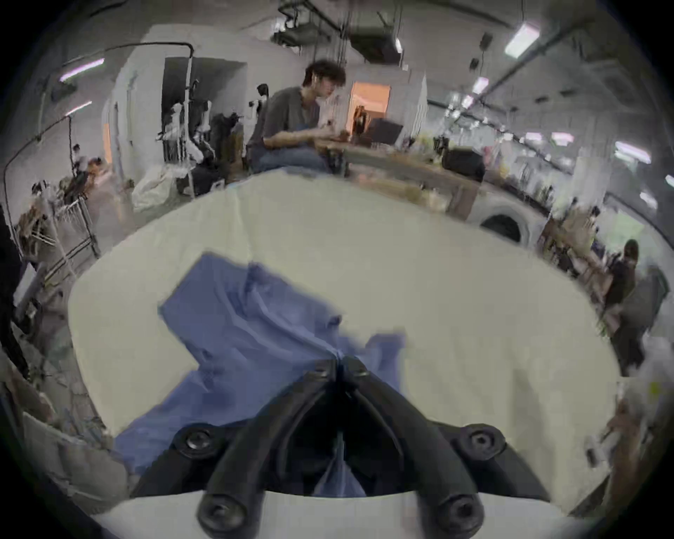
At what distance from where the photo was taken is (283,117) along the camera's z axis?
0.912 meters

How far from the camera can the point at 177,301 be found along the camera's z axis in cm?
25.6

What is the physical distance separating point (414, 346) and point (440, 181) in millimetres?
950

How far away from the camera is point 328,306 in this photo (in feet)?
1.042

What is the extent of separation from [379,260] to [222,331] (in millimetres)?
343

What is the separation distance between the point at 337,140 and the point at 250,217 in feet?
2.714

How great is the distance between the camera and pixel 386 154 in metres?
0.882

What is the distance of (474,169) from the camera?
34.59 inches

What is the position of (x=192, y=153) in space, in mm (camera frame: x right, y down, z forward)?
(-1754, -1411, 1734)

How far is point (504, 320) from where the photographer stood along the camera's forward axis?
35.7cm

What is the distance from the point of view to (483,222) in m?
1.055

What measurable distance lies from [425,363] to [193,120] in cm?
305.5

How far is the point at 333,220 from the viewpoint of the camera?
1.821ft

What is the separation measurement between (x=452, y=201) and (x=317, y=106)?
1.054 metres

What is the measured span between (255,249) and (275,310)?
16.7 centimetres

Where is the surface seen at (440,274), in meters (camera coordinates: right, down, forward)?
(0.254, 0.011, 0.449)

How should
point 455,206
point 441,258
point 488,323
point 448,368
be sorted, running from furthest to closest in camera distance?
point 455,206 → point 441,258 → point 488,323 → point 448,368

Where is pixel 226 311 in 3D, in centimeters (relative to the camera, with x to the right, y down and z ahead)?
(-16.6, 6.1, 26.6)

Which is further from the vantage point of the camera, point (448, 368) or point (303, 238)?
point (303, 238)

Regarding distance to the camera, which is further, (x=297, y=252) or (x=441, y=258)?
(x=441, y=258)

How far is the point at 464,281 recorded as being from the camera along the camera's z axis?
450 millimetres

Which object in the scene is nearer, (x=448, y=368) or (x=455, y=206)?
(x=448, y=368)

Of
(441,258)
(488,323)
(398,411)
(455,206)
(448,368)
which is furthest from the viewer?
(455,206)
